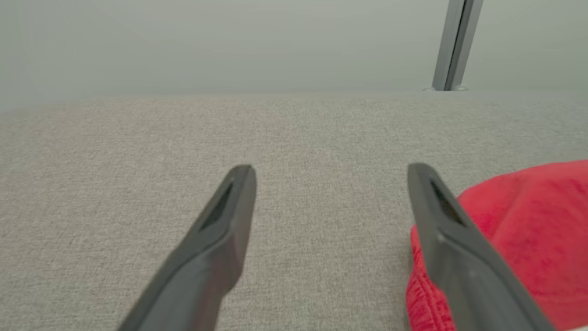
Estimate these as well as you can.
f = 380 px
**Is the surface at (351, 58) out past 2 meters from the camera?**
no

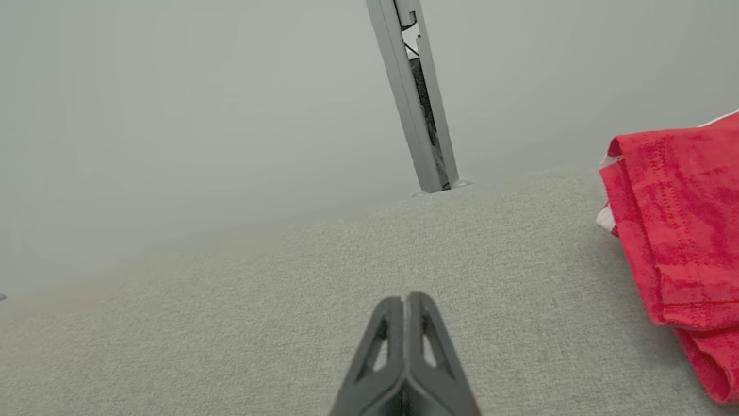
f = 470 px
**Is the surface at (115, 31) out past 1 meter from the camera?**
no

